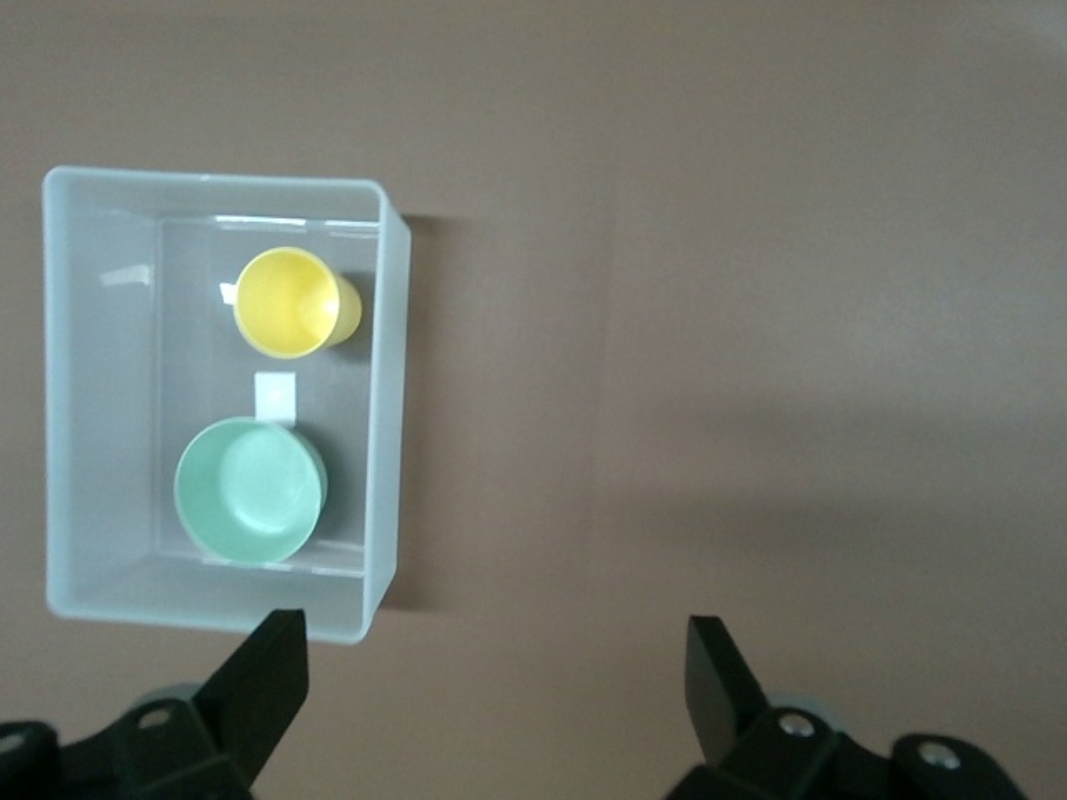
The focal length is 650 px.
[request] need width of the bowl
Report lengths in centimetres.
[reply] 11.9
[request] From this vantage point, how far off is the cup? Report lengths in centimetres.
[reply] 52.7
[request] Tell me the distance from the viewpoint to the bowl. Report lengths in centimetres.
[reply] 55.7
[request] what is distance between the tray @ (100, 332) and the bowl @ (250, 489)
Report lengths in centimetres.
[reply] 16.9
